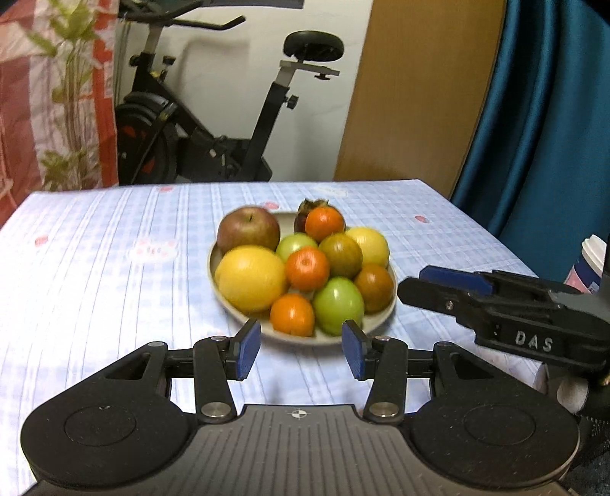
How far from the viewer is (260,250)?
0.23 meters

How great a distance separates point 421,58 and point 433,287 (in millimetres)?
569

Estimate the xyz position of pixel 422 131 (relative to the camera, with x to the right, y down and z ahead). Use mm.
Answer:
(275, -282, 567)

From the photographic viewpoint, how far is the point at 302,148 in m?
1.24

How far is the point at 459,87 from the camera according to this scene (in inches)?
19.04

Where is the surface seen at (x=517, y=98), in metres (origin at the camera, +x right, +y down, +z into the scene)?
(0.488, -0.356, 0.432)

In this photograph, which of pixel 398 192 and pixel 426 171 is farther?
pixel 426 171

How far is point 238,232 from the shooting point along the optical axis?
9.81 inches

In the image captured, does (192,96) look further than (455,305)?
Yes

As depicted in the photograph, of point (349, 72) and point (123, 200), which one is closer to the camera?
point (123, 200)

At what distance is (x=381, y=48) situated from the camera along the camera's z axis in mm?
471

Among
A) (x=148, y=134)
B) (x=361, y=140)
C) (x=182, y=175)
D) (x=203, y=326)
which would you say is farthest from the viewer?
(x=182, y=175)

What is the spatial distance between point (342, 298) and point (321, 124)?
112.4 centimetres

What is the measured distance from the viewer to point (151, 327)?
22.4 centimetres

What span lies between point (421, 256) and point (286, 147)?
1023 mm

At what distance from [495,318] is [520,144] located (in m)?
0.56

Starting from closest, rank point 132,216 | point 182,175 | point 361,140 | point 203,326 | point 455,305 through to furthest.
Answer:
point 455,305, point 203,326, point 132,216, point 361,140, point 182,175

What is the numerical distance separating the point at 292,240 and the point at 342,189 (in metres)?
0.29

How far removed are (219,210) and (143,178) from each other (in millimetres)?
946

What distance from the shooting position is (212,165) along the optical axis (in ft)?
3.44

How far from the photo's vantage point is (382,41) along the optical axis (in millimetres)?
460

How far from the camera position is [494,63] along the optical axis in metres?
0.43

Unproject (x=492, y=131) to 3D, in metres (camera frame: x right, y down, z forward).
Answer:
(0.440, -0.285, 0.504)
